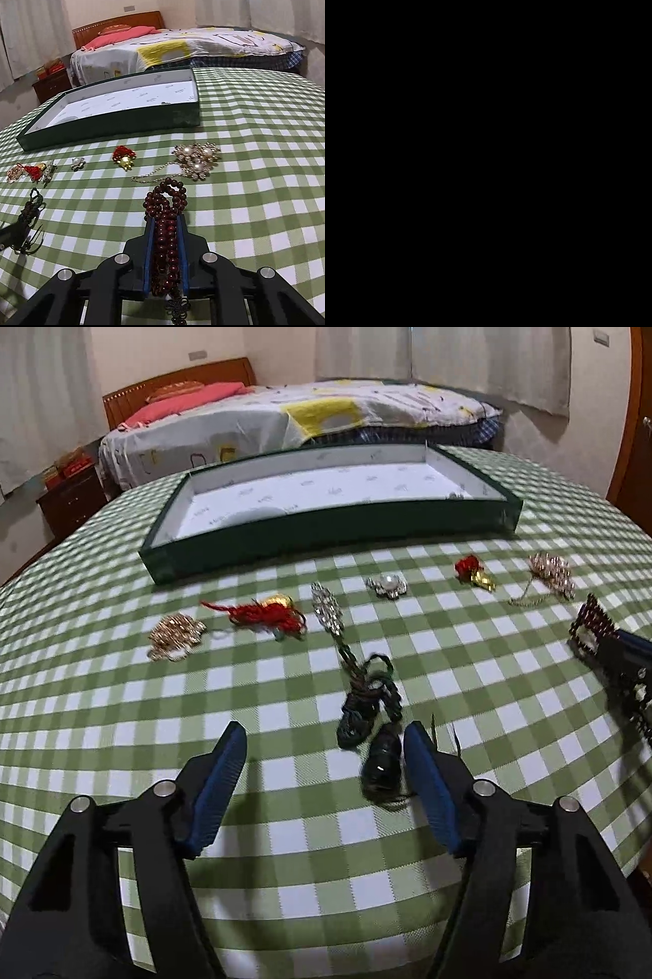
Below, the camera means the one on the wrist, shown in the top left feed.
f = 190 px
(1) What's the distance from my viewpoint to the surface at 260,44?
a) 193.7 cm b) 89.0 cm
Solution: b
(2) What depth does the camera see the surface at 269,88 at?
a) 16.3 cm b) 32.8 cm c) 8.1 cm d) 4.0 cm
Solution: b
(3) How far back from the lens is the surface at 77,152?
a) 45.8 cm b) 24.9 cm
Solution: b
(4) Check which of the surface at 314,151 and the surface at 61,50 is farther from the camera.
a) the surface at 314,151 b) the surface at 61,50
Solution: b
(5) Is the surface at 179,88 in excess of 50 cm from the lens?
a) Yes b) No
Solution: b
